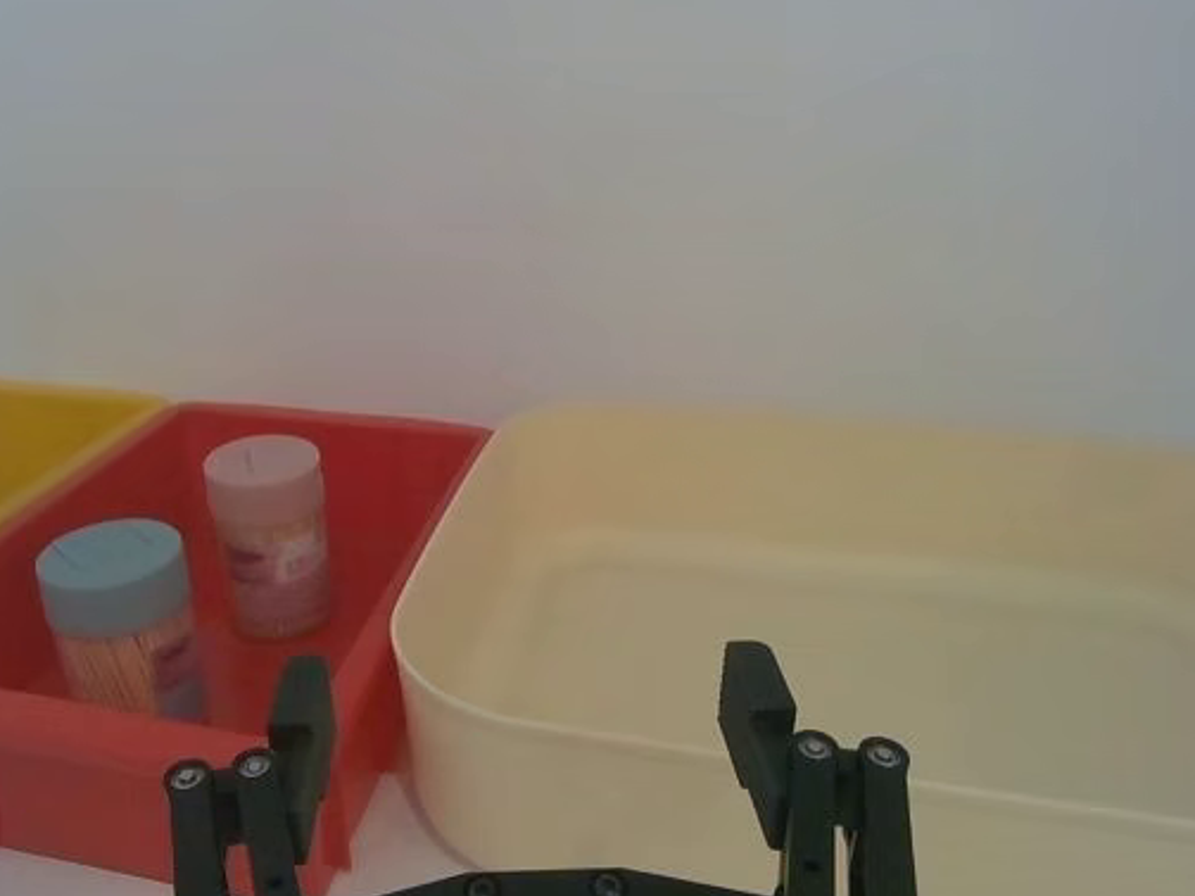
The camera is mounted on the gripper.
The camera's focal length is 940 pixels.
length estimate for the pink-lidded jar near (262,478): 4 inches
